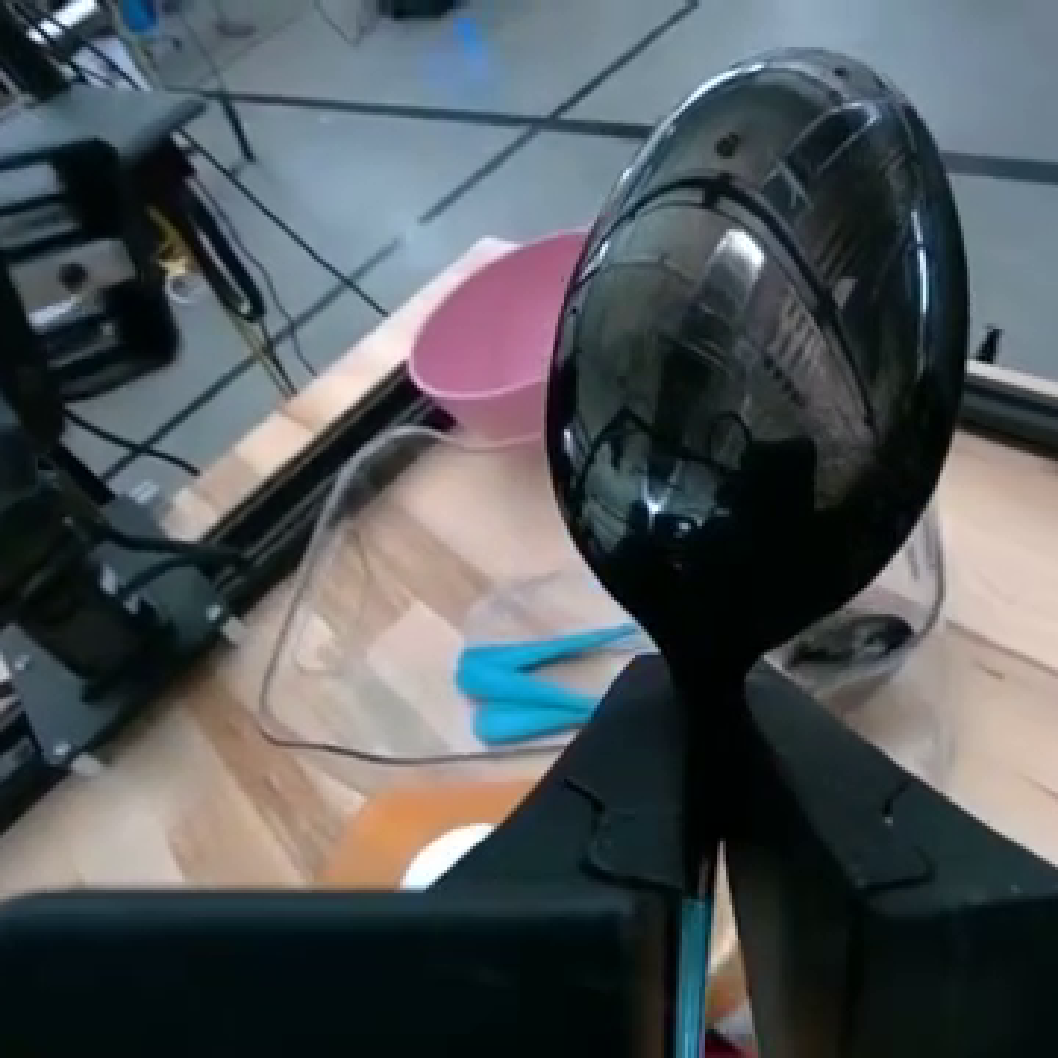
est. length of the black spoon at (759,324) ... 0.062 m
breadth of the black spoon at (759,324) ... 0.039 m
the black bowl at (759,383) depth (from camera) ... 0.086 m
